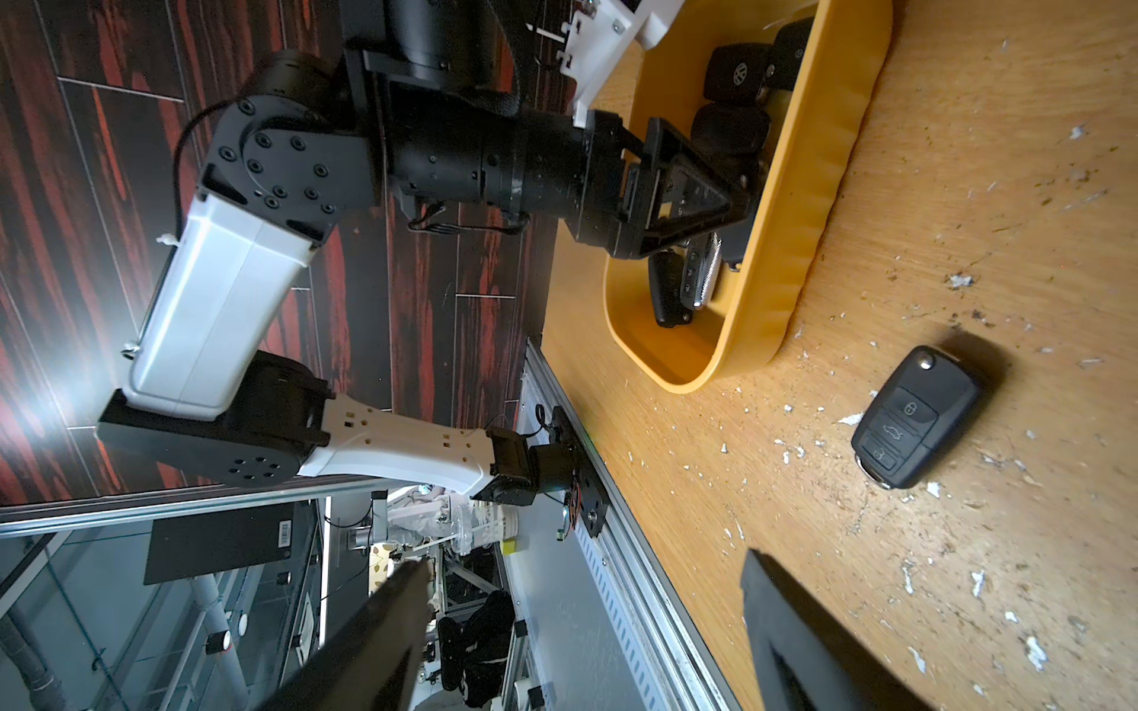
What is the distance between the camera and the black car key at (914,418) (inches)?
Approximately 7.1 in.
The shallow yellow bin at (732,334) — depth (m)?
0.219 m from the camera.
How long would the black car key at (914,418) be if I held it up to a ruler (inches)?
I make the black car key at (914,418) about 2.5 in.
